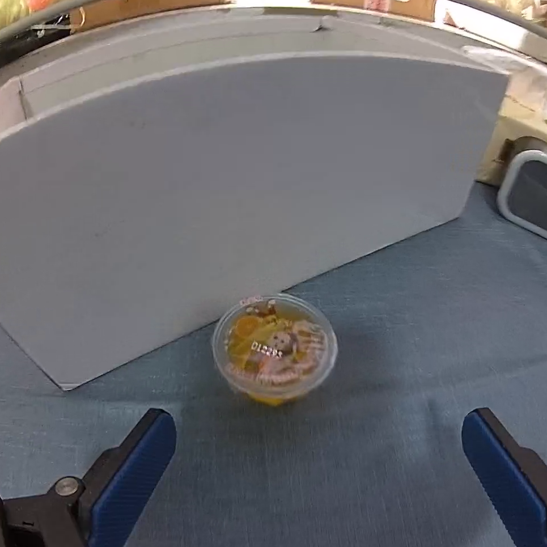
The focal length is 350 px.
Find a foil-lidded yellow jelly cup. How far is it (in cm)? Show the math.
Pixel: (275, 346)
Endpoints: (227, 381), (321, 313)
Apparent span = √((321 - 227)² + (381 - 313)²) = 116 px
True span ≈ 4.6 cm
Distance from the camera = focal length · true span / apparent span = 350 · 4.6 / 116 = 13.9 cm
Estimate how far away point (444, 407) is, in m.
0.152
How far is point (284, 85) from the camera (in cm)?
9.8
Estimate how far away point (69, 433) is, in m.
0.122
